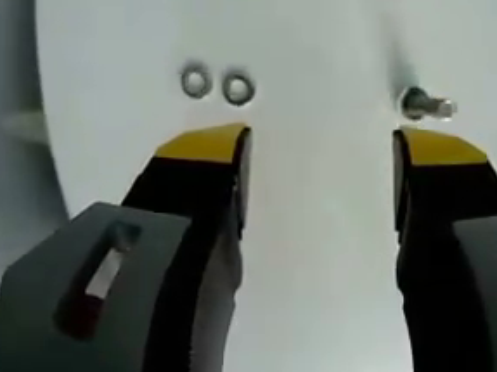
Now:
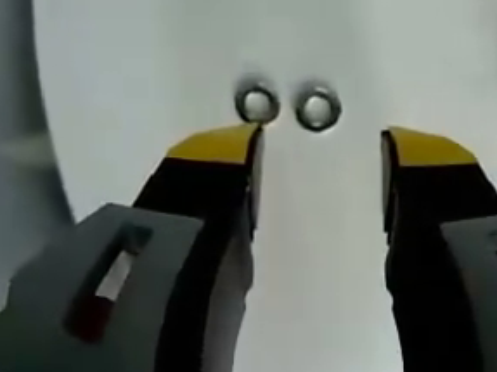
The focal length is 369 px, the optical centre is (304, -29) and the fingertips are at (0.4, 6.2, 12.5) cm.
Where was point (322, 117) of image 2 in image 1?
[242, 95]
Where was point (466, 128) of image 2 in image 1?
[355, 119]
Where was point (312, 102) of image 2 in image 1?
[235, 84]
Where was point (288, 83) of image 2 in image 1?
[218, 68]
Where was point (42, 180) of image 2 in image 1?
[35, 153]
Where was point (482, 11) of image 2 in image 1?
[372, 27]
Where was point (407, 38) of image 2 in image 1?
[310, 44]
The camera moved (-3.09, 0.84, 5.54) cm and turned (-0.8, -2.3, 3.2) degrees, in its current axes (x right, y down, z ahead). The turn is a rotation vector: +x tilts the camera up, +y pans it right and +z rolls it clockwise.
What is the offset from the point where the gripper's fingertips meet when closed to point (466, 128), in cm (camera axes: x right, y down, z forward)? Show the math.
In image 1: (355, 119)
Lens distortion: too large to triangulate
Depth by eye ≈ 13.8 cm
Right of the camera ≈ 7.0 cm
Down from the camera ≈ 6.8 cm
Offset = (right, down, depth) - fingertips = (7.0, 6.8, 13.8) - (0.4, 6.2, 12.5) = (6.6, 0.6, 1.3) cm
Between the fingers? no
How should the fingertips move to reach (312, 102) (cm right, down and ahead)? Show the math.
In image 1: (235, 84)
Lens distortion: too large to triangulate
Depth by eye ≈ 14.6 cm
Right of the camera ≈ 0.3 cm
Down from the camera ≈ 5.4 cm
Offset = (right, down, depth) - fingertips = (0.3, 5.4, 14.6) - (0.4, 6.2, 12.5) = (-0.1, -0.8, 2.1) cm
Between the fingers? no
